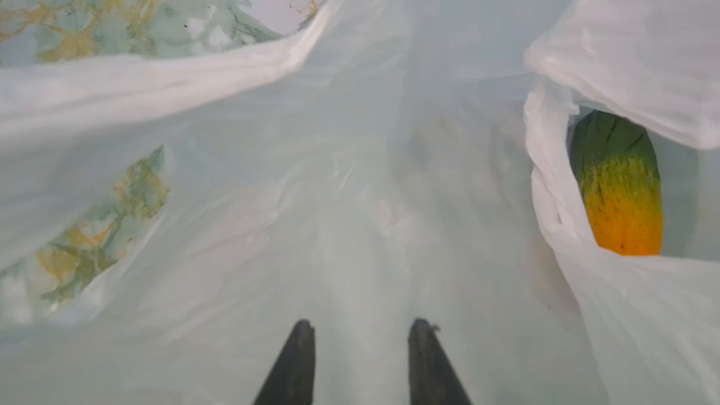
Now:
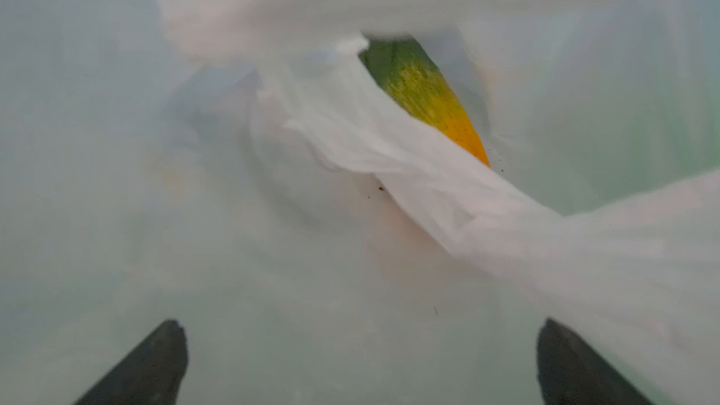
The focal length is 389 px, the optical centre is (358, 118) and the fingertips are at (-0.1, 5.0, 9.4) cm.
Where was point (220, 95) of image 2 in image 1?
[493, 100]
